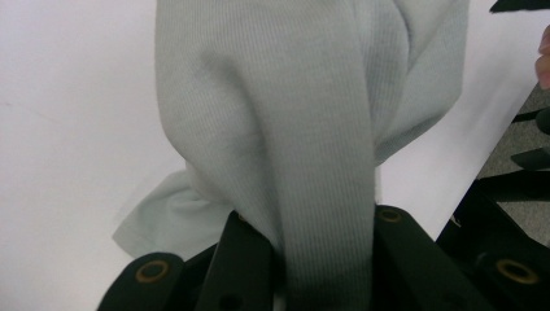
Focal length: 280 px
Question: What depth would a depth sensor at the camera report for the spot at (51, 162)?
A. 80.2 cm
B. 143.5 cm
C. 25.1 cm
D. 44.8 cm
Answer: C.

Question: What depth would a depth sensor at the camera report for the spot at (122, 280)?
A. 3.4 cm
B. 6.0 cm
Answer: B.

Question: What depth would a depth sensor at the camera report for the spot at (394, 266)?
A. 3.1 cm
B. 6.0 cm
Answer: B.

Question: What depth would a depth sensor at the camera report for the spot at (522, 189)?
A. 43.8 cm
B. 20.9 cm
Answer: A.

